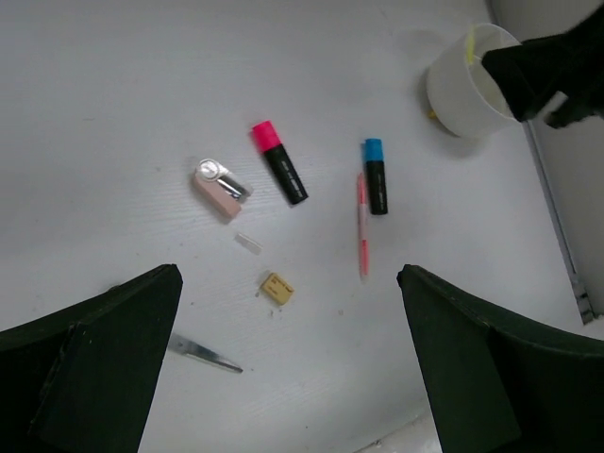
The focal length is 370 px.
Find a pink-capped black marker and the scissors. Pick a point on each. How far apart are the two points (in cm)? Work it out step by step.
Pink-capped black marker: at (271, 148), depth ≈ 43.9 cm
Scissors: at (181, 344), depth ≈ 37.1 cm
Gap across the image ≈ 22.9 cm
Depth gap = 43.9 − 37.1 = 6.8 cm
Distance = √(gap across the image² + depth gap²) = √(22.9² + 6.8²) = 23.9 cm
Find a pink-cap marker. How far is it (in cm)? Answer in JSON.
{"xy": [361, 189], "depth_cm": 49.7}
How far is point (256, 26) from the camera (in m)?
0.478
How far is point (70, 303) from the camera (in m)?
0.340
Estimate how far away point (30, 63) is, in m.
0.362
